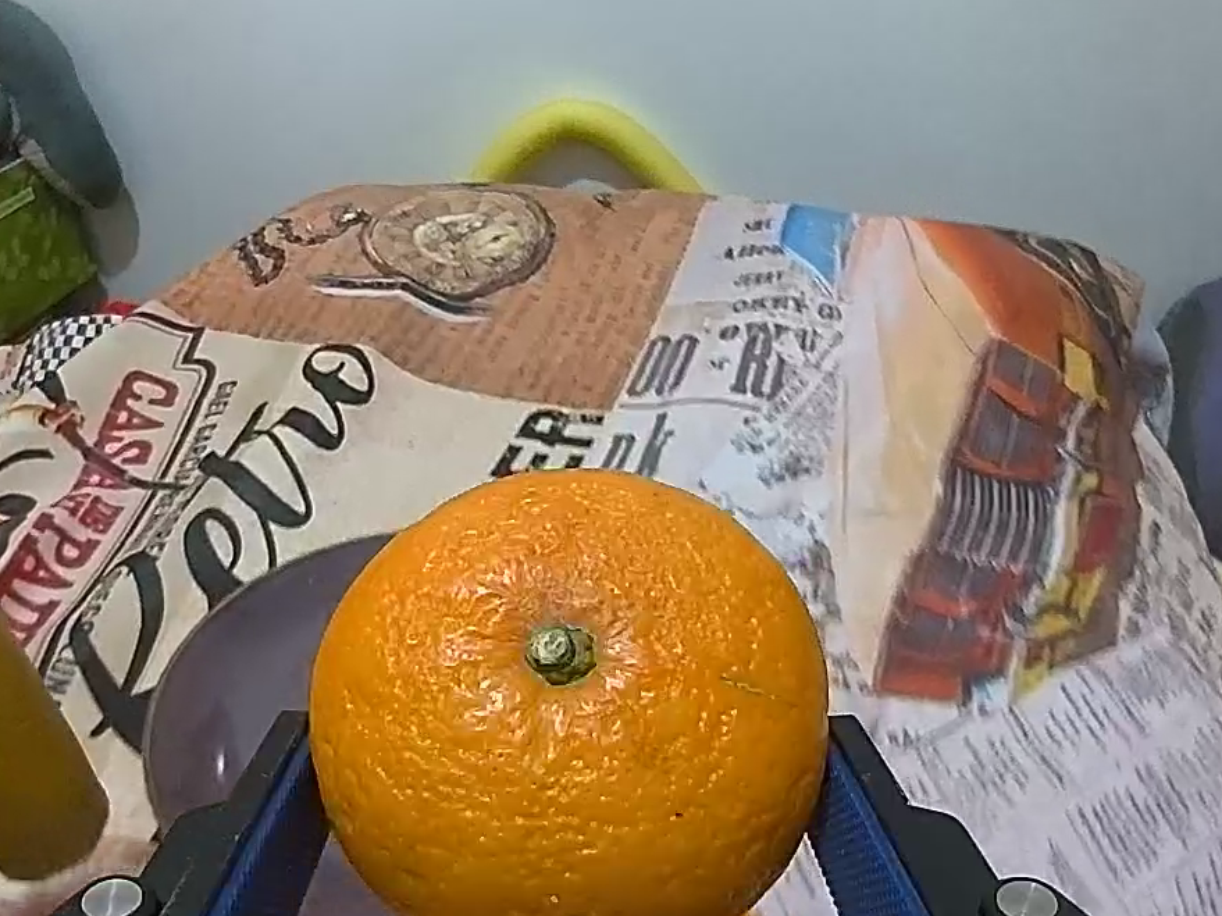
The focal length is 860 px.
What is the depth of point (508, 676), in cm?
8.8
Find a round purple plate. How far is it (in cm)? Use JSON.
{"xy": [235, 674], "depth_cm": 30.4}
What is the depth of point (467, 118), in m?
1.26
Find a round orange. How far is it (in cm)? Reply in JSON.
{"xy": [567, 699], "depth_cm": 8.6}
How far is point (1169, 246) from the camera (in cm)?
108.9
